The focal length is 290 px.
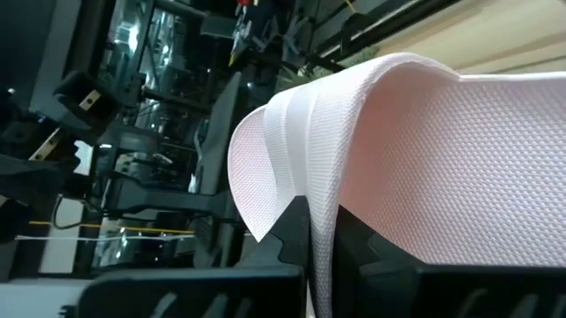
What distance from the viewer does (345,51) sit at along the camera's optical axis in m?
0.569

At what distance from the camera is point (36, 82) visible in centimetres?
289.1

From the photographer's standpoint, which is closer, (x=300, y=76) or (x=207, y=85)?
(x=300, y=76)

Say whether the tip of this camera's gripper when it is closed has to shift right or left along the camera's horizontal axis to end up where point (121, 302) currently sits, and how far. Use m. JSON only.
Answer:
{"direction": "left", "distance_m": 0.031}

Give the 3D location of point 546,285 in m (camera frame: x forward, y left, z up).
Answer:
(0.035, -0.031, -0.015)

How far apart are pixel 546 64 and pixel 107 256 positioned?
4.032m

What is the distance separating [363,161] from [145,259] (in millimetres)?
3959

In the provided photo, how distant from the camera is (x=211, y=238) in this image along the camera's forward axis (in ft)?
3.410

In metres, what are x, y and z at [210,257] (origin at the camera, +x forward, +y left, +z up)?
(0.975, 0.268, -0.333)

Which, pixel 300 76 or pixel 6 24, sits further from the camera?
pixel 6 24

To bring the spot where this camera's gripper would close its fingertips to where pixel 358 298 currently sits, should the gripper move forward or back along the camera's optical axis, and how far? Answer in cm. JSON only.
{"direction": "back", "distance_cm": 5.0}

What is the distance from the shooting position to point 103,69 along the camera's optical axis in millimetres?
3308

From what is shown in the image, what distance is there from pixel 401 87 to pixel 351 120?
0.053 meters

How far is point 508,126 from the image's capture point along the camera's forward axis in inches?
4.62

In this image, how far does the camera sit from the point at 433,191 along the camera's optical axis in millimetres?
131

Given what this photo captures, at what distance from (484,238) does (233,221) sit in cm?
53.7

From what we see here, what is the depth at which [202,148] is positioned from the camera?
137.6 cm

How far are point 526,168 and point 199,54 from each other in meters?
4.053

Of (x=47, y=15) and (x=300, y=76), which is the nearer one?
(x=300, y=76)

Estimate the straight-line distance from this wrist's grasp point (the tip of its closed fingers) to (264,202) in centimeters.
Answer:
5.2

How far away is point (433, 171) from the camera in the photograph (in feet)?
0.431

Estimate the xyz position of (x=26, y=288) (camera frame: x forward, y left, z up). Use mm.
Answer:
(2898, 2685, -1311)

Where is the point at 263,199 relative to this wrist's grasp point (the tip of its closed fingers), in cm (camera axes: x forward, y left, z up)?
(4.7, 2.5, -0.3)

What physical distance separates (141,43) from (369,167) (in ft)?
13.304

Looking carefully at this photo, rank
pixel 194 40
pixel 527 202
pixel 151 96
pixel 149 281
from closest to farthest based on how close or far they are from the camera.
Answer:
pixel 149 281 → pixel 527 202 → pixel 151 96 → pixel 194 40

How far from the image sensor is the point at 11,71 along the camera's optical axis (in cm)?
277.6

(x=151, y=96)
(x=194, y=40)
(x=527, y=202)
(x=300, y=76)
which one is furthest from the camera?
(x=194, y=40)
